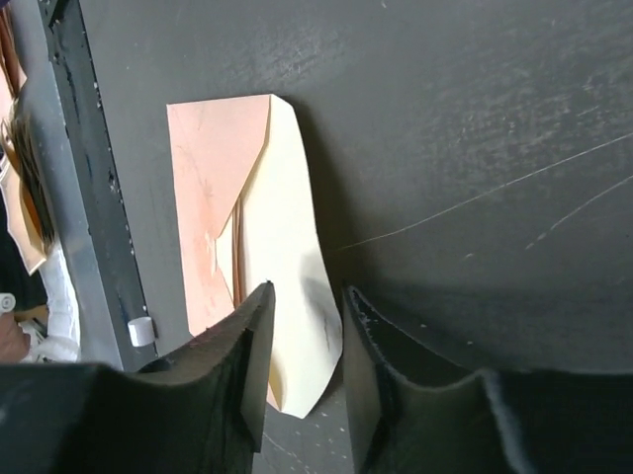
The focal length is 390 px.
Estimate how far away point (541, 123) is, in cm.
9.4
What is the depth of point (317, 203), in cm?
15.9
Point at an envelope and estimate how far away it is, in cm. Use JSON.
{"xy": [247, 229], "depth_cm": 19.3}
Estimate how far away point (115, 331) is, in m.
0.444
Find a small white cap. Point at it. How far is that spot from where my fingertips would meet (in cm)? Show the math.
Where the fingertips would meet: at (306, 292), depth ≈ 14.9 cm
Small white cap: at (141, 326), depth ≈ 34.6 cm
Forward = object depth - fingertip depth = 34.6 - 14.9 = 19.7 cm
Right of the fingertips ≈ -15.3 cm
Down from the fingertips ≈ 5.7 cm
Total distance = √(forward² + right² + down²) = √(19.7² + (-15.3)² + 5.7²) = 25.6 cm
